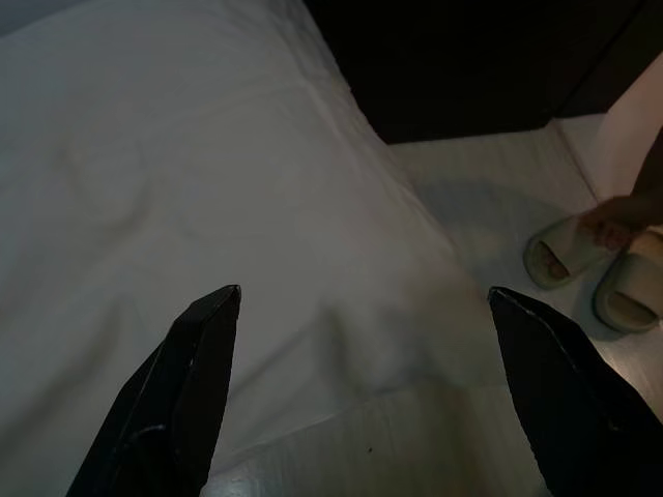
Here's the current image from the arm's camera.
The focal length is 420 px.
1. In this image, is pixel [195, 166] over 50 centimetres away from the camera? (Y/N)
N.
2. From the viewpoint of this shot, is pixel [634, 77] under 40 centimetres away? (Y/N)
N.
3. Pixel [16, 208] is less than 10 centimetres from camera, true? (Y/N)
N.
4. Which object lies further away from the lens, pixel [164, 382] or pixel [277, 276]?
Pixel [277, 276].
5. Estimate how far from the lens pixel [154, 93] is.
26.6 centimetres.
